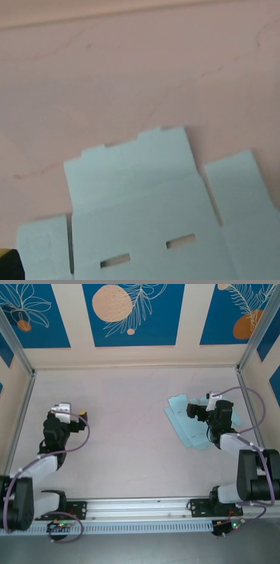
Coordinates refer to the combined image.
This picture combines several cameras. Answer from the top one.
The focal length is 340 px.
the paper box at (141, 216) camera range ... 240 millimetres.
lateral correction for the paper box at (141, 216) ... Left.
